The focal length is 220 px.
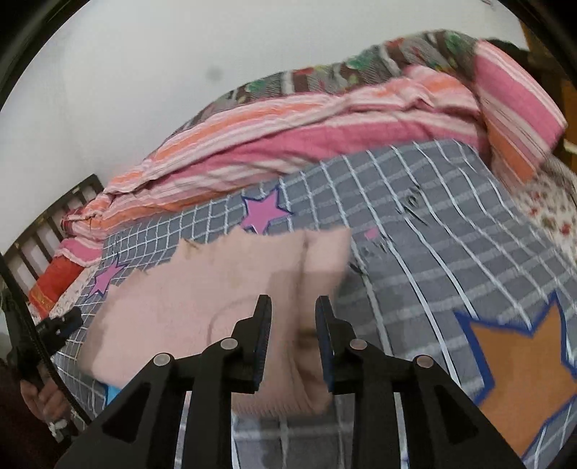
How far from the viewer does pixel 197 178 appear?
0.465 meters

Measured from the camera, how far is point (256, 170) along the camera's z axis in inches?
17.29

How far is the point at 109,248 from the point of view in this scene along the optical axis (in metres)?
0.528

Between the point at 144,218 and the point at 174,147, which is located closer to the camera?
the point at 174,147

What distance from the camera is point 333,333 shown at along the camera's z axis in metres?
0.085

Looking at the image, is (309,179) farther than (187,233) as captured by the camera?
No

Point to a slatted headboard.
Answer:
(47, 224)

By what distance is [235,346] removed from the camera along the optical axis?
7.6 cm

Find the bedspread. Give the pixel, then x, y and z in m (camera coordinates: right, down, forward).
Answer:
(450, 252), at (0.172, 0.007, 0.199)

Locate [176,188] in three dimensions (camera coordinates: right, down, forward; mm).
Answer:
(-287, -143, 485)

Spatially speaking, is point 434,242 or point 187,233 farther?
point 187,233

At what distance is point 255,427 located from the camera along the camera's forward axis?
0.124 m

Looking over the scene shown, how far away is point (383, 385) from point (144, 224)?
642 mm

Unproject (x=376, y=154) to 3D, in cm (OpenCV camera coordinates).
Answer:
(14.2, -15.6, 33.9)

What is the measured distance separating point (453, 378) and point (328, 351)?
0.109m

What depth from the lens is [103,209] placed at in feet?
2.091

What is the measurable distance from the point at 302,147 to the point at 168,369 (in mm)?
409

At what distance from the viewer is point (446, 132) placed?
1.014 ft

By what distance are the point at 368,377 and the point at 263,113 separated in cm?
49.4
